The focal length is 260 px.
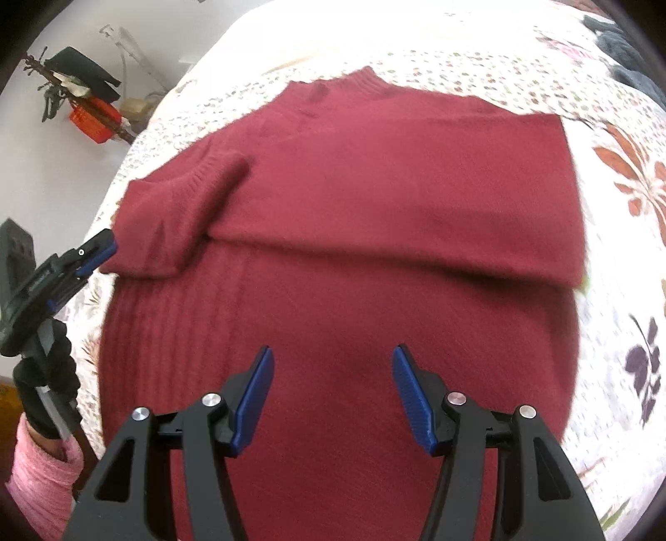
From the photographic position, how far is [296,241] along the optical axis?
18.2 centimetres

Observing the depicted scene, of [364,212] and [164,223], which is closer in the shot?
[364,212]

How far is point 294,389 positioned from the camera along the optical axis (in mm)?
159

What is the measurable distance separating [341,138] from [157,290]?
24.2 cm

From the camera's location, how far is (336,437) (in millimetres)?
141

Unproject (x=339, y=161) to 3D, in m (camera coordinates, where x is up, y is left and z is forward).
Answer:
(0.104, -0.005, 0.201)

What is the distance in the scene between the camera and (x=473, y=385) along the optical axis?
0.123m

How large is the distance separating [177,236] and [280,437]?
22.3 centimetres

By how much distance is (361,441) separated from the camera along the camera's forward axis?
13.6cm

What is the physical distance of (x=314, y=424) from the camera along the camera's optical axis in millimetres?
148

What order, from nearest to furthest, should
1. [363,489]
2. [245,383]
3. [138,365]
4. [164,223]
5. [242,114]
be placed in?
[245,383] < [363,489] < [138,365] < [164,223] < [242,114]

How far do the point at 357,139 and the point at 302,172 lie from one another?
5.9 cm

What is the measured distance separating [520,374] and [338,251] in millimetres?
142

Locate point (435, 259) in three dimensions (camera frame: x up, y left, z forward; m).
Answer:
(0.015, -0.062, 0.147)

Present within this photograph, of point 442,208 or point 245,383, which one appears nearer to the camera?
point 245,383

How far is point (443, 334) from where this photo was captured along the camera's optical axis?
13.7cm

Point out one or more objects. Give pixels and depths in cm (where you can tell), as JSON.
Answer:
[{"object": "dark red knitted sweater", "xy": [374, 232], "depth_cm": 16.9}, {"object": "pink sleeve", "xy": [42, 457]}, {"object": "floral quilt", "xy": [615, 166]}]

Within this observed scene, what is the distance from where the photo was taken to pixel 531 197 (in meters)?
0.136
